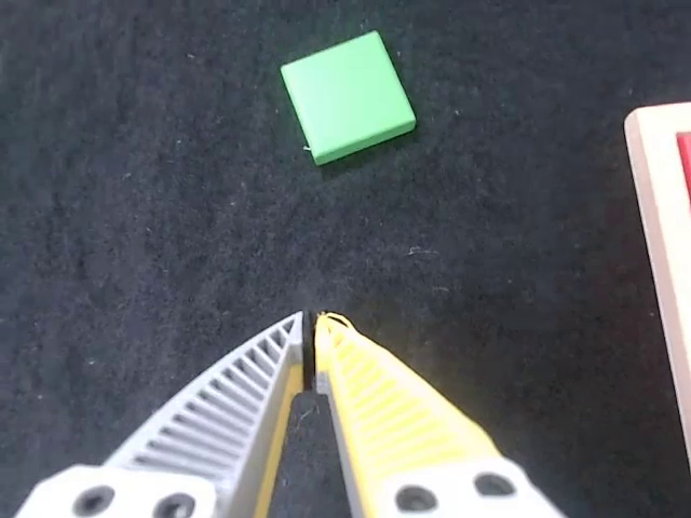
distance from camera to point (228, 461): 8 cm
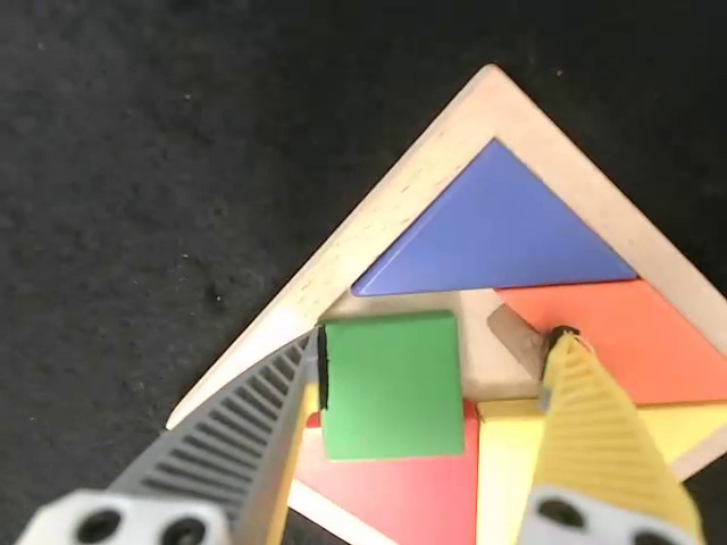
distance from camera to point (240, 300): 12 cm
